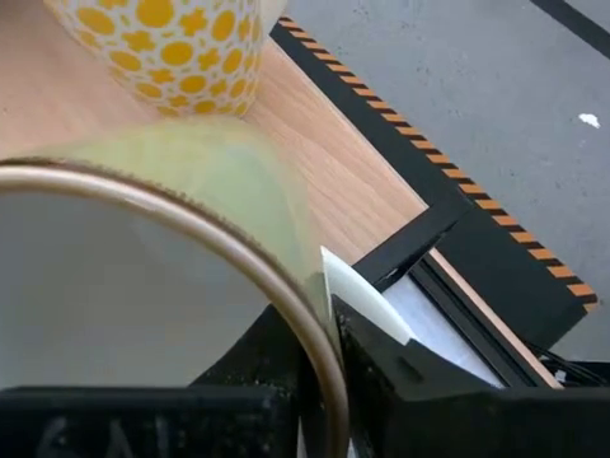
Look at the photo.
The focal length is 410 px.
Prompt: The surface at (506, 150) — depth?
Response: 49.3 inches

Prompt: Tell me the distance between the surface at (550, 102) and the surface at (456, 166).
Response: 14.0 inches

Prompt: Depth of the surface at (550, 102) from the viewer?
Response: 51.0 inches

Prompt: Which has the lower depth value, the surface at (3, 140) or the surface at (456, 166)?
Response: The surface at (3, 140)

